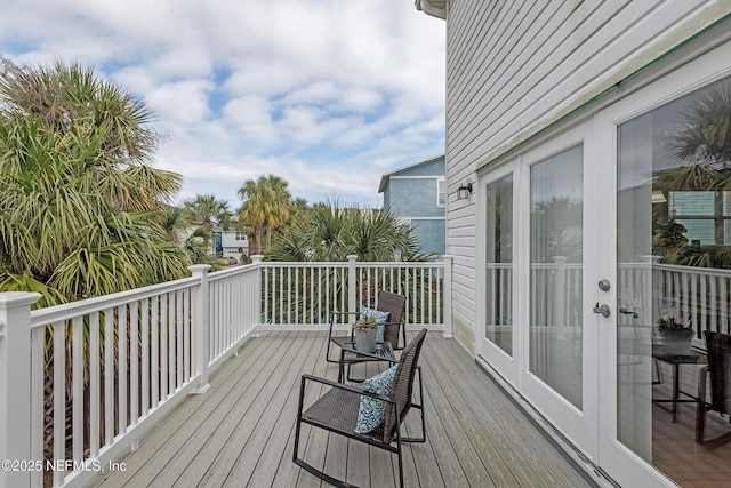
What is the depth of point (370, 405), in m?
2.02
